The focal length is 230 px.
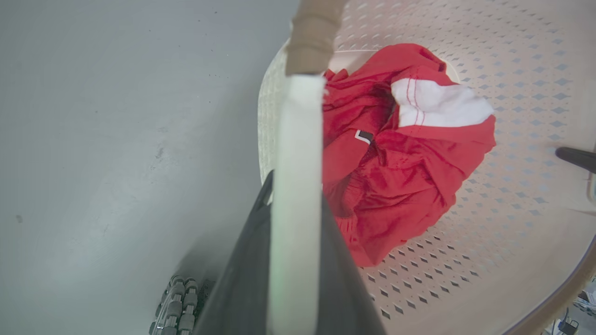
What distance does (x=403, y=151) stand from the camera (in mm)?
187

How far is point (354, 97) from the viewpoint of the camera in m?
0.213

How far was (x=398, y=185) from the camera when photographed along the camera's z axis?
0.617 ft

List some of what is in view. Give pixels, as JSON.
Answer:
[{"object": "white handle", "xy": [295, 185]}, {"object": "laundry basket", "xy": [466, 241]}]
